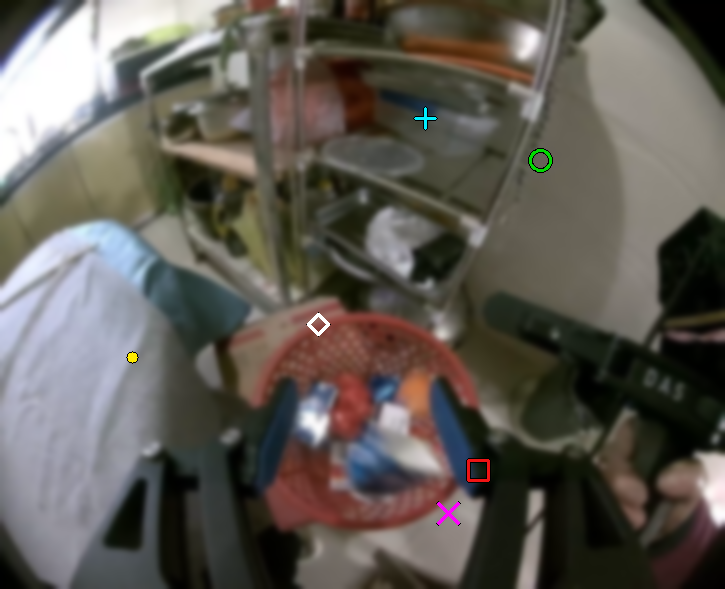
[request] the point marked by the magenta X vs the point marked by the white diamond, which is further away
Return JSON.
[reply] {"estimate": "point marked by the magenta X"}
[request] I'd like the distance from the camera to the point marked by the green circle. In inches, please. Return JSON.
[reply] {"estimate_in": 19.6}
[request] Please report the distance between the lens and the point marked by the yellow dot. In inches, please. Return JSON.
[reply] {"estimate_in": 8.0}
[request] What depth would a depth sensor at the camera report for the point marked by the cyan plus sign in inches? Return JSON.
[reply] {"estimate_in": 17.1}
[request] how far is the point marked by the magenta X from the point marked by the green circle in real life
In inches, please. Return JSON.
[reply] {"estimate_in": 38.8}
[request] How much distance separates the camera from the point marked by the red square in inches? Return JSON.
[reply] {"estimate_in": 2.5}
